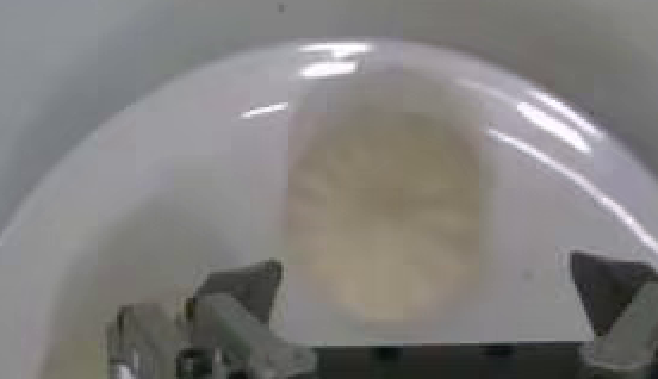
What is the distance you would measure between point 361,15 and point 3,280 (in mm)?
176

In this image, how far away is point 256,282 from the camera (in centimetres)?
21.3

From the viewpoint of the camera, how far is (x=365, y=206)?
319 millimetres

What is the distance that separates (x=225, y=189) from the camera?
0.327 metres

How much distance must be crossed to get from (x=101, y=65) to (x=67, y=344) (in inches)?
4.52

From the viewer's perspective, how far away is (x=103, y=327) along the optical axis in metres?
0.328

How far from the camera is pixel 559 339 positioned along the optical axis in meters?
0.323

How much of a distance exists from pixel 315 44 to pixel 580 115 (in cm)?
10.9

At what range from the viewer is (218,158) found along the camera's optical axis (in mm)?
323

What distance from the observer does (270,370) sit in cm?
15.7

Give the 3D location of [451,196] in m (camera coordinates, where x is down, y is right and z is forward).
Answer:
(0.003, 0.050, 0.318)

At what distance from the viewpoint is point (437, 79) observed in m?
0.311

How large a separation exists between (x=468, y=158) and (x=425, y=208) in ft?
0.088

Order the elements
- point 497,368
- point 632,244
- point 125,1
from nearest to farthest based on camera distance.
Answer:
1. point 497,368
2. point 632,244
3. point 125,1

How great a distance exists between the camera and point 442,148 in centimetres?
31.7

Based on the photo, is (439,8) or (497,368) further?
(439,8)

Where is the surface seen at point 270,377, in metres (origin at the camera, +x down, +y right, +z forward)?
(0.035, -0.011, 0.156)

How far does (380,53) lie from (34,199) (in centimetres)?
14.4

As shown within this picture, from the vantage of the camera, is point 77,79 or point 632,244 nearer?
point 632,244

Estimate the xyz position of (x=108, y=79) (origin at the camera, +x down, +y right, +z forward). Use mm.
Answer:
(-48, -93, 344)

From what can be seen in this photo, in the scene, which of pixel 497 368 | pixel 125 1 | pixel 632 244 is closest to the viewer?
pixel 497 368

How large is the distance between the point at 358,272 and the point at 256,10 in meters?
0.121
